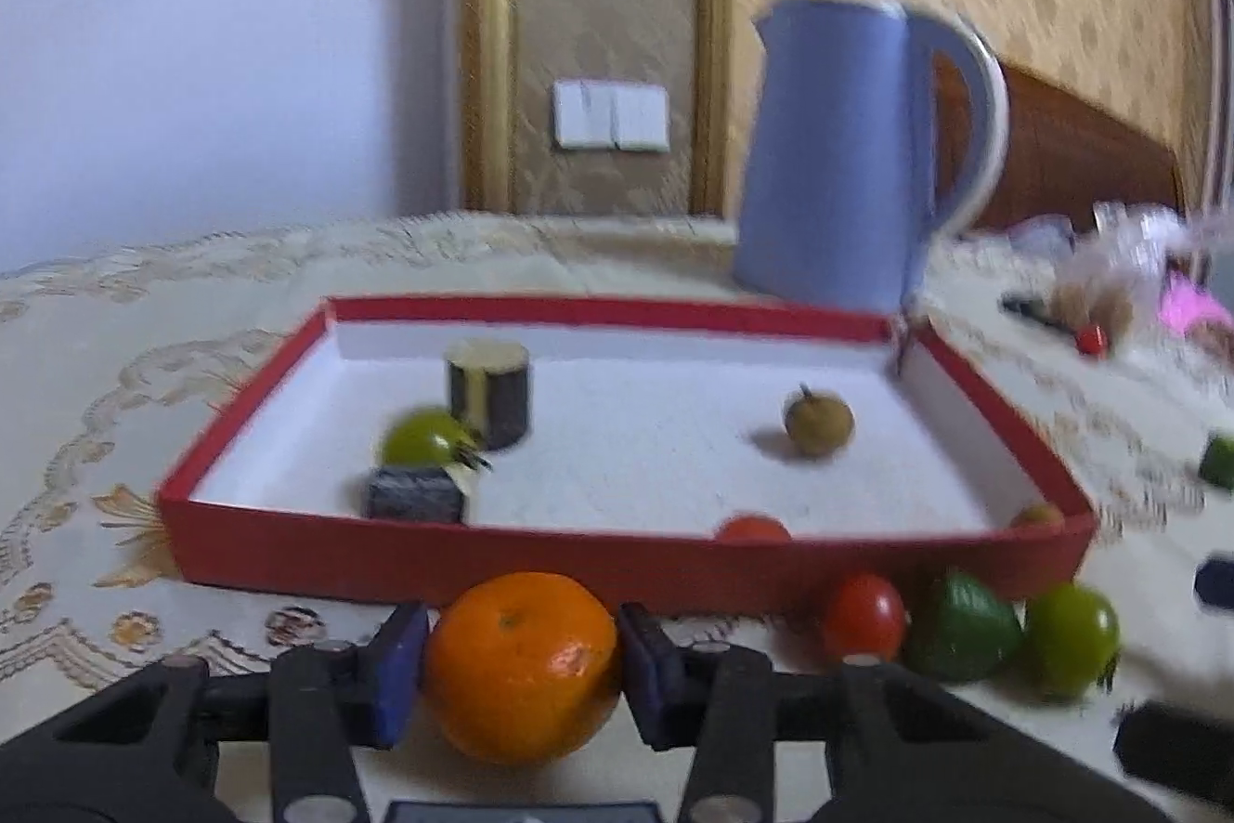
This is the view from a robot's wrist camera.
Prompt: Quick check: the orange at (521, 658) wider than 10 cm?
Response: no

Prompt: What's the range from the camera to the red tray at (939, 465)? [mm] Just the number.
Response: 265

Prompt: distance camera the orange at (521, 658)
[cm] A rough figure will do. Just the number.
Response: 12

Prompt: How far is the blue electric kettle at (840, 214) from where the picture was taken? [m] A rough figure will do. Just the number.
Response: 0.41

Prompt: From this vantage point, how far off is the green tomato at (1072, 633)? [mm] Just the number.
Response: 146

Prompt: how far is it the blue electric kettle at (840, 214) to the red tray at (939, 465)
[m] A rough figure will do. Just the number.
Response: 0.22

